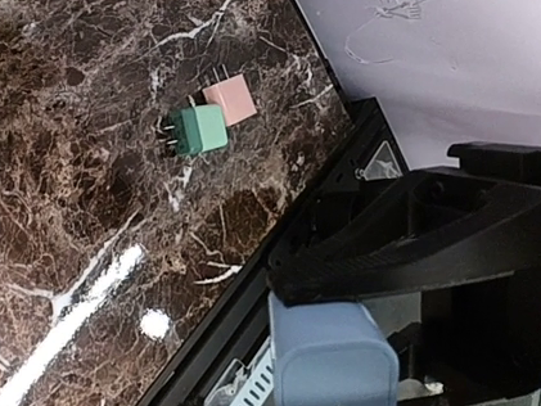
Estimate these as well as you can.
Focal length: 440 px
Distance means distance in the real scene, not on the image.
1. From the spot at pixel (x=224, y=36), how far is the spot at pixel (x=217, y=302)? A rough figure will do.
11 in
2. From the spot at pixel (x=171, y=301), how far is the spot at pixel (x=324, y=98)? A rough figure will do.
12 in
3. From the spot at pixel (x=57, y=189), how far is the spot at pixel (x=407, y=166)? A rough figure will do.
21 in
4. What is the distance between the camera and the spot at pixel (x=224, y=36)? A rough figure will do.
17 in
